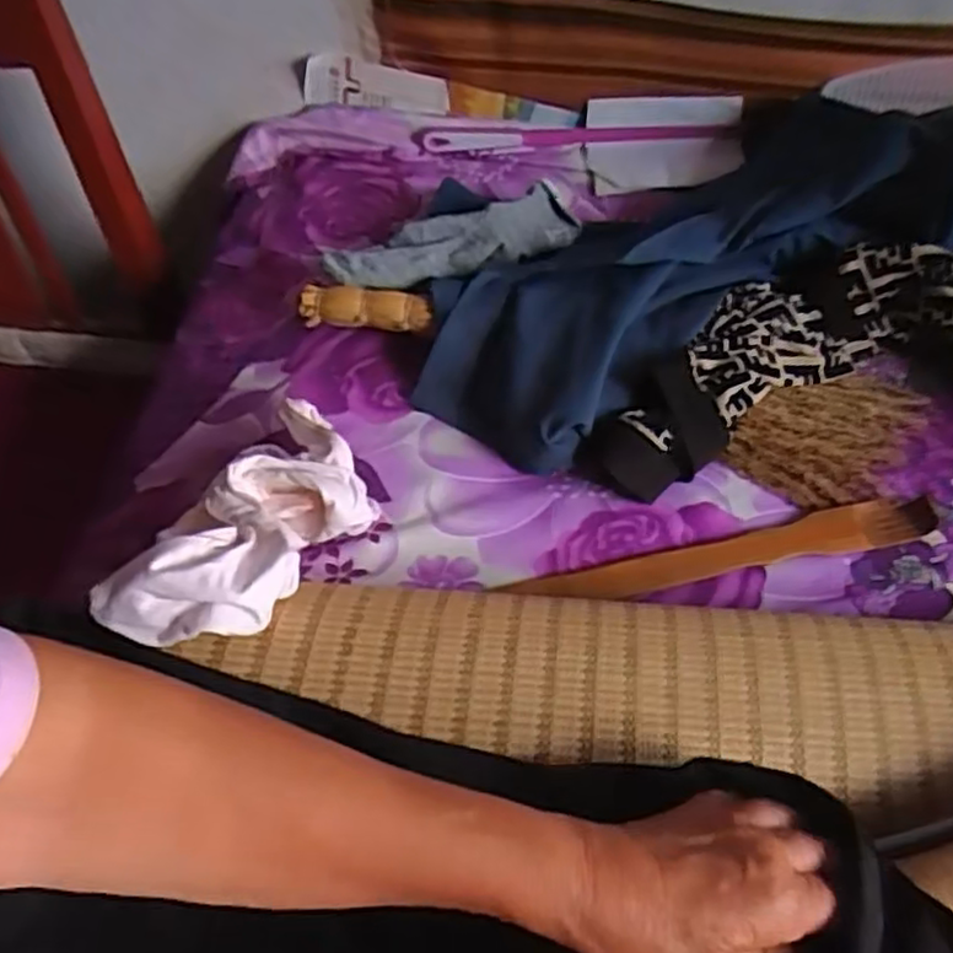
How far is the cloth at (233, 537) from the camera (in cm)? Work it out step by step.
Endpoints: (136, 642), (344, 438)
True span ≈ 17.5 cm
Span in pixels = √((344 - 136)² + (642 - 438)²) = 291 px
Focal length ≈ 830 px
Distance = focal length · true span / span in pixels = 830 · 17.5 / 291 = 49.9 cm
